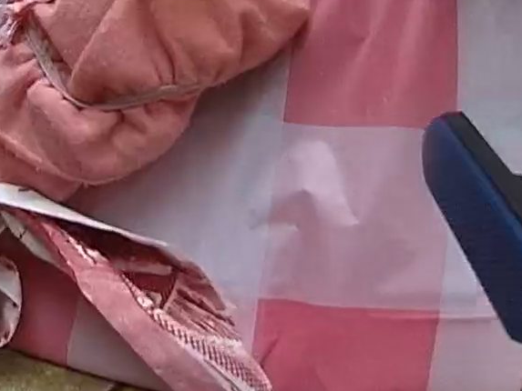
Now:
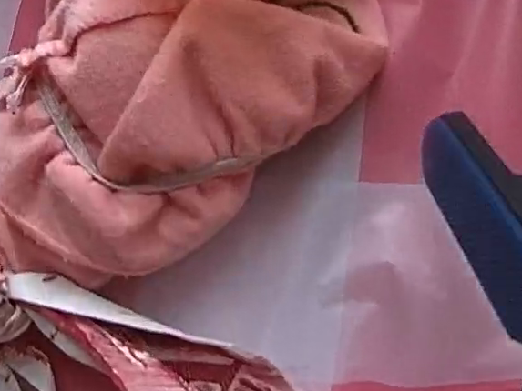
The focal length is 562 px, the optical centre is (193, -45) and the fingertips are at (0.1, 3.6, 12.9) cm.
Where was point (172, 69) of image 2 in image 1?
[129, 9]
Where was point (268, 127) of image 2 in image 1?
[202, 62]
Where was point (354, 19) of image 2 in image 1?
out of view
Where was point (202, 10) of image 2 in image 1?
out of view
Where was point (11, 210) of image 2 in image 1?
out of view
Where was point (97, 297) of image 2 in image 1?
[61, 207]
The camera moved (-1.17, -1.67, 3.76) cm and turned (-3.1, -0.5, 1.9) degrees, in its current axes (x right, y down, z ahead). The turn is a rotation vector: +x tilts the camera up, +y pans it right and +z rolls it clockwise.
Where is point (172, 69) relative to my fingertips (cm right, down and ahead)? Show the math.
Match in image 1: (129, 9)
Lens distortion: small
Without the rotation = (129, 9) rotated by (3.1, 0.5, -1.9) degrees = (136, -20)
Disparity in y = -20 - 69 = -89 px
Pixels from centre = -20 - (-45) = 25 px
Depth = (focal length * move down - pixels from centre * move ahead) / disparity = (562 * (-1.67) - 25 * 3.76) / (-89) = (-938.54 - 94) / (-89) = -1032.54 / (-89) = 11.6 cm
Right of the camera = (x - centre x) * depth / focal length = (172 - 193) * 11.6 / 562 = -0.4 cm
Down from the camera = (y - centre y) * depth / focal length = (69 - (-45)) * 11.6 / 562 = 2.4 cm
Offset = (right, down, depth) - fingertips = (-0.4, 2.4, 11.6) - (0.1, 3.6, 12.9) = (-0.5, -1.2, -1.3) cm
Would closing now pinch that exact spot? maybe
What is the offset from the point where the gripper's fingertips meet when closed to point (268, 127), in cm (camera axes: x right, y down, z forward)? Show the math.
Match in image 1: (202, 62)
Lens distortion: small
Without the rotation = (202, 62) rotated by (3.1, 0.5, -1.9) degrees = (210, 30)
Disparity in y = 30 - 127 = -97 px
Pixels from centre = 30 - (-45) = 75 px
Depth = (focal length * move down - pixels from centre * move ahead) / disparity = (562 * (-1.67) - 75 * 3.76) / (-97) = (-938.54 - 282) / (-97) = -1220.54 / (-97) = 12.6 cm
Right of the camera = (x - centre x) * depth / focal length = (268 - 193) * 12.6 / 562 = 1.7 cm
Down from the camera = (y - centre y) * depth / focal length = (127 - (-45)) * 12.6 / 562 = 3.9 cm
Offset = (right, down, depth) - fingertips = (1.7, 3.9, 12.6) - (0.1, 3.6, 12.9) = (1.6, 0.3, -0.3) cm
Would closing now pinch that exact spot? yes
